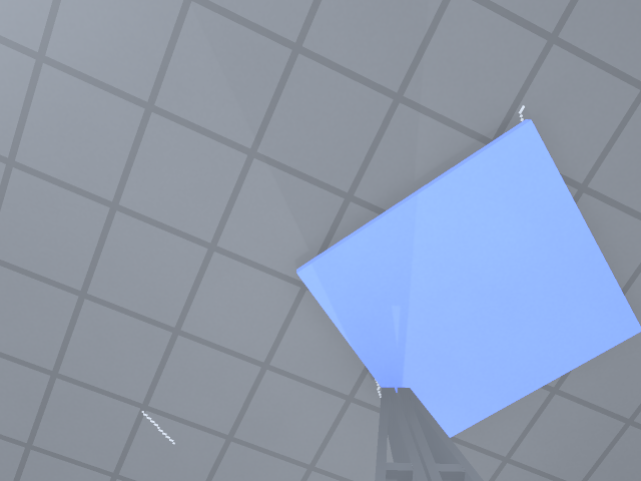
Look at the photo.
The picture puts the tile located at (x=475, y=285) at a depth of 104 millimetres.
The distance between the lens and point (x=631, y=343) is 113 millimetres.
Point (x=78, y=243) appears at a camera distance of 98 millimetres.
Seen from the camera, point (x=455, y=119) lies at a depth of 96 millimetres.
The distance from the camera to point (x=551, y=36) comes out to 92 millimetres.
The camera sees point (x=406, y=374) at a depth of 109 millimetres.
